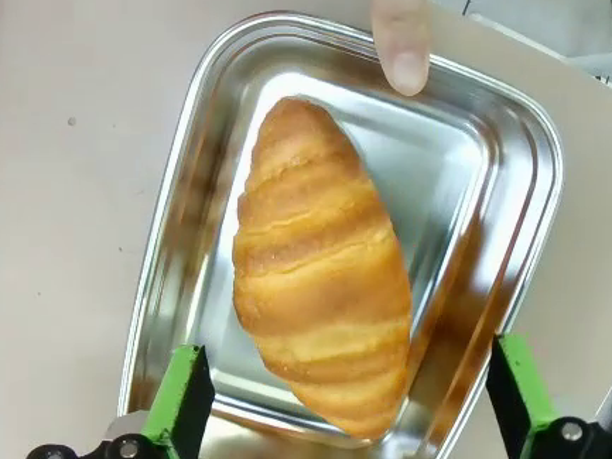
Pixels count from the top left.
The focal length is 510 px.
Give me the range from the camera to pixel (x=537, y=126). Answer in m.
0.158 metres.
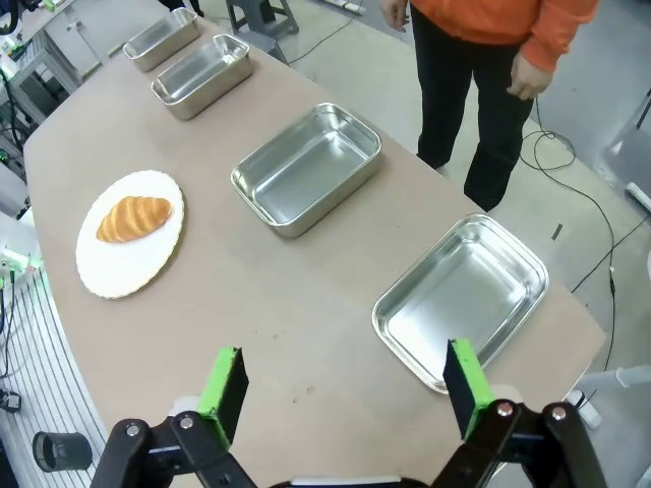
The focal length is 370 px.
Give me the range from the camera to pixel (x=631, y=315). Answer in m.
1.122 metres.
